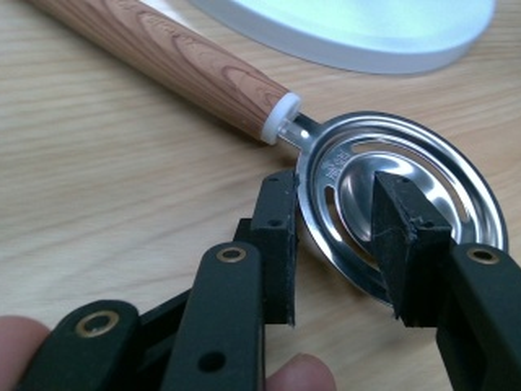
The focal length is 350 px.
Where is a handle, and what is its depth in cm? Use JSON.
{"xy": [152, 43], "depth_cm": 11.3}
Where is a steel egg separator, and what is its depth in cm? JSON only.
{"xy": [365, 142], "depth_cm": 11.2}
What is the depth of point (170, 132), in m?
0.12
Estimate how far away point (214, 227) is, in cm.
10.6
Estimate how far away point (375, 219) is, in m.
0.10
